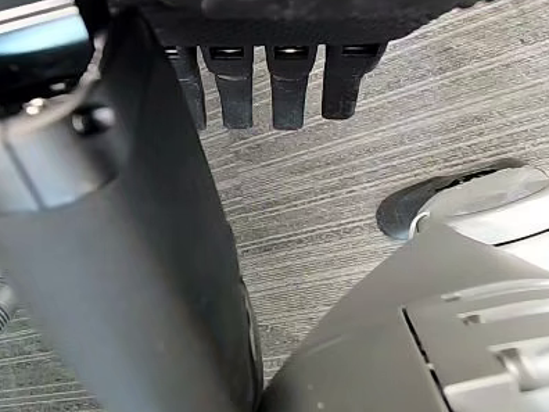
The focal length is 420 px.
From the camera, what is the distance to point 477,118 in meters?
0.583

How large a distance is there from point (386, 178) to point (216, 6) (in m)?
0.596

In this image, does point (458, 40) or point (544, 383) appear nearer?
point (544, 383)

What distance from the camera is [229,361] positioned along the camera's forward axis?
80mm

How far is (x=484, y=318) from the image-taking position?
0.104 meters

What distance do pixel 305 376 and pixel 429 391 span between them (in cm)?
3.2

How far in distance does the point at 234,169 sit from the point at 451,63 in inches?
14.59

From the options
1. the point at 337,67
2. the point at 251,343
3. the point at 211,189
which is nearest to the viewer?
the point at 211,189

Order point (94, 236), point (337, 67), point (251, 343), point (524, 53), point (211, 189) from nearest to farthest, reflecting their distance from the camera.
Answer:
point (94, 236), point (211, 189), point (251, 343), point (337, 67), point (524, 53)

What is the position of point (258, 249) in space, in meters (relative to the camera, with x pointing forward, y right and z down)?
(0.704, -0.029, 0.070)

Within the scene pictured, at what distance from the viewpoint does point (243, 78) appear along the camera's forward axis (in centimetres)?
14.1

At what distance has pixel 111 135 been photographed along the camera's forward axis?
4.7 cm

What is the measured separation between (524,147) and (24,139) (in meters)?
0.642

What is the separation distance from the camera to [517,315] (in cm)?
10.0

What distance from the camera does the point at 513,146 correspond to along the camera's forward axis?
57.3cm

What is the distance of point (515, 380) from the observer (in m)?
0.082

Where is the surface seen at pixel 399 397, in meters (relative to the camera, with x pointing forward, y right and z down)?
(0.088, 0.024, 0.037)

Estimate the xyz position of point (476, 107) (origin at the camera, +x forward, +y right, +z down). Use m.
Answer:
(0.582, 0.279, -0.138)

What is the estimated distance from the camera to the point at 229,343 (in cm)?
7.9

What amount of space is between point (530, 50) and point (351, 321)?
0.588 meters

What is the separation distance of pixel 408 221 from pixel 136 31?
57.1 cm

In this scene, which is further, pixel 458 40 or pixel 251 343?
pixel 458 40
